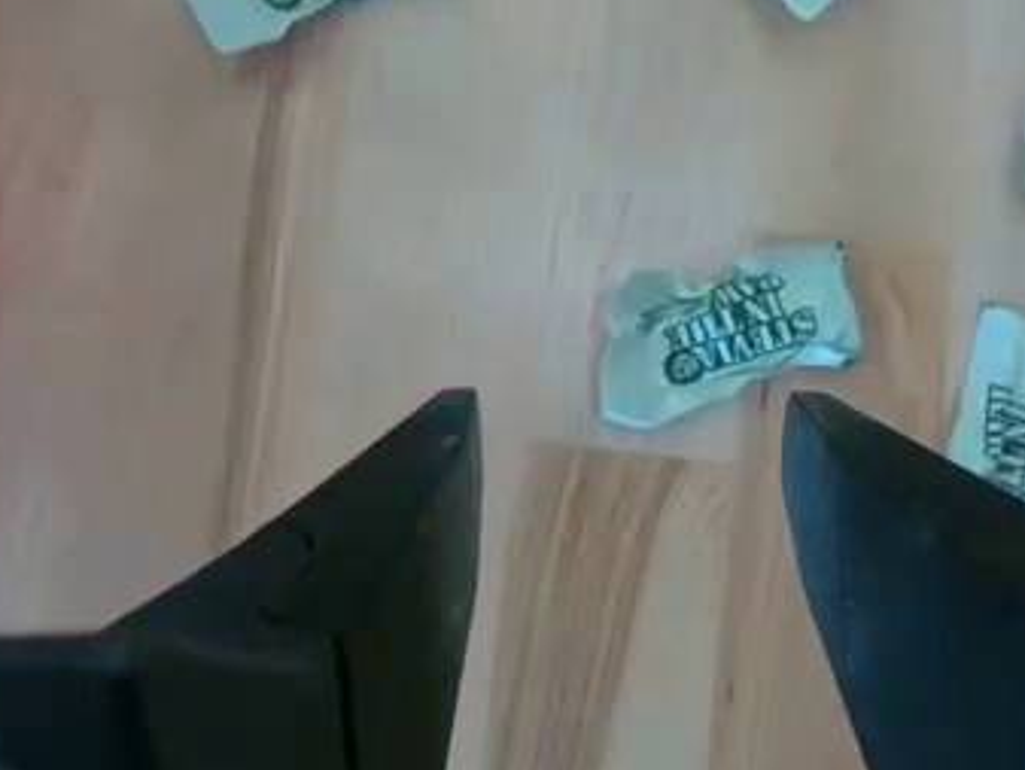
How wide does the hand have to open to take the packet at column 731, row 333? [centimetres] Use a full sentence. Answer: The width of the packet at column 731, row 333 is 2.5cm.
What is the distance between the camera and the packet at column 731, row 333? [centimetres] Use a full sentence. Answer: The packet at column 731, row 333 appears at a camera distance of 19.6cm.
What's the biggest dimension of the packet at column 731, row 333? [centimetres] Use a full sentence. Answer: The real-world length of the packet at column 731, row 333 comes to approximately 5.3cm.
